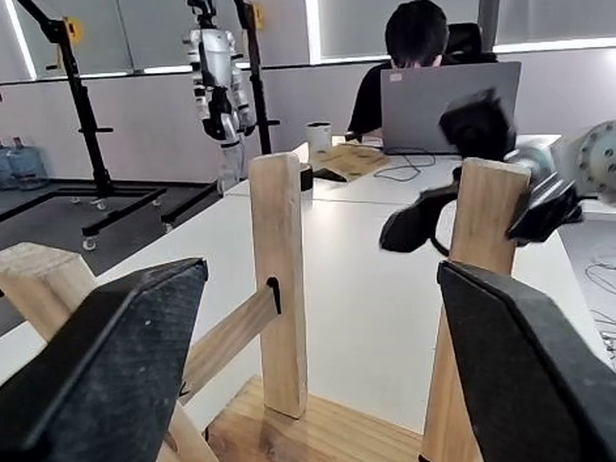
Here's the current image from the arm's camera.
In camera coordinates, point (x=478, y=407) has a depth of 74 mm.
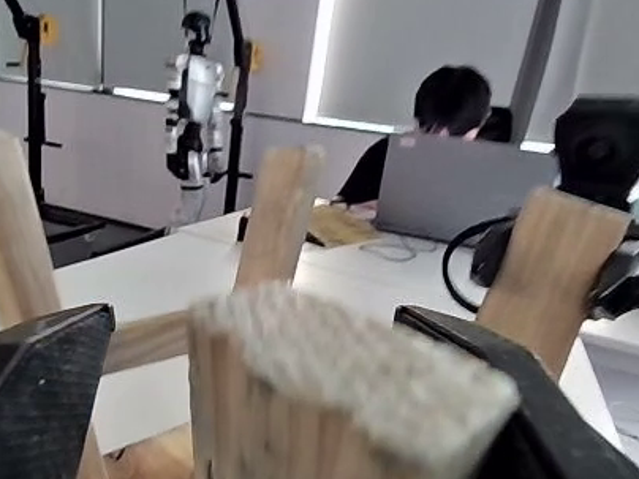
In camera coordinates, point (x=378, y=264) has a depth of 847 mm.
